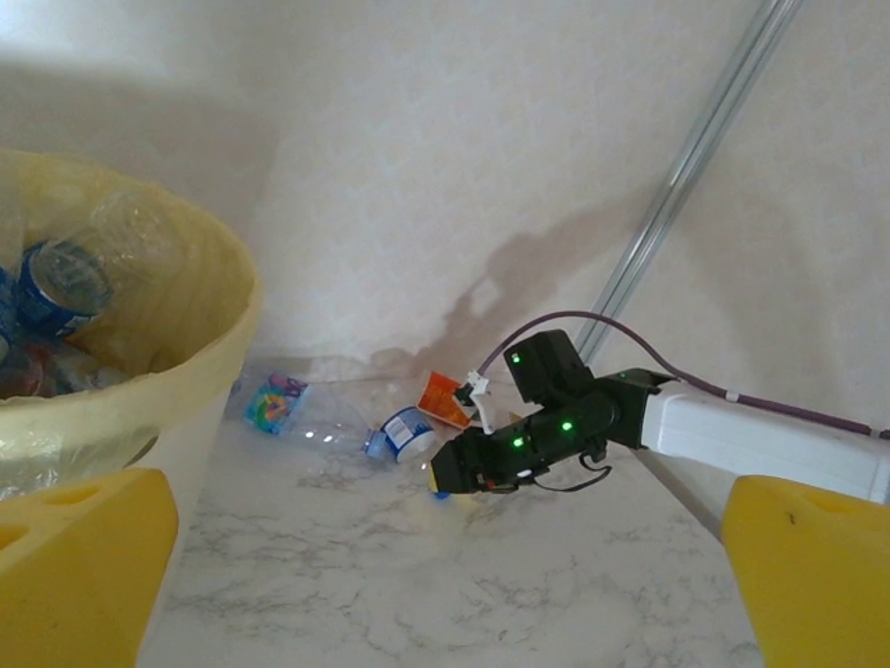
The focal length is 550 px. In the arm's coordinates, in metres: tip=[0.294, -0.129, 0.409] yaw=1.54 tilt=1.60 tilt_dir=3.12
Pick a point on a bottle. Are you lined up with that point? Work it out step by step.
Bottle: pixel (128, 247)
Where the gripper would land, going straight down: below the image
Error right in the image: about -0.200 m
Error up in the image: about 0.298 m
Image right, in the arm's axes = (cos(yaw), sin(yaw)) = (cos(1.54), sin(1.54)) = (0.031, 1.000)
Image up, in the arm's axes = (-sin(yaw), cos(yaw)) = (-1.000, 0.031)
Move = error right * image right + error up * image up = -0.200 * (0.031, 1.000) + 0.298 * (-1.000, 0.031) = (-0.304, -0.191) m
Goal = tip + move = (0.294, -0.129) + (-0.304, -0.191) = (-0.010, -0.320) m
Distance to move = sqrt((-0.304)^2 + (-0.191)^2) = 0.359 m
Lined up (within 0.02 m)? 0.359 >= 0.02, so no
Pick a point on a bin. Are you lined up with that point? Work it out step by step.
Bin: pixel (187, 327)
Where the gripper would land, going straight down: below the image
Error right in the image: about -0.142 m
Error up in the image: about 0.273 m
Image right, in the arm's axes = (cos(yaw), sin(yaw)) = (cos(1.54), sin(1.54)) = (0.031, 1.000)
Image up, in the arm's axes = (-sin(yaw), cos(yaw)) = (-1.000, 0.031)
Move = error right * image right + error up * image up = -0.142 * (0.031, 1.000) + 0.273 * (-1.000, 0.031) = (-0.277, -0.134) m
Goal = tip + move = (0.294, -0.129) + (-0.277, -0.134) = (0.017, -0.263) m
Distance to move = sqrt((-0.277)^2 + (-0.134)^2) = 0.308 m
Lined up (within 0.02 m)? 0.308 >= 0.02, so no
